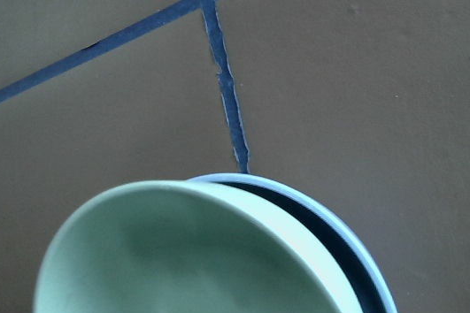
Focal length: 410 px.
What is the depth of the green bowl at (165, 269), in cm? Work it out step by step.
Actual size ≈ 12.8 cm
Edges: (43, 260), (334, 260)
Size in the image = 334 - 43 = 291 px
Depth = focal length · actual size / size in the image = 410 · 12.8 / 291 = 18.0 cm
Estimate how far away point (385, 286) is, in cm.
19.9
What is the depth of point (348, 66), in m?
0.210
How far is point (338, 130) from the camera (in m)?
0.211
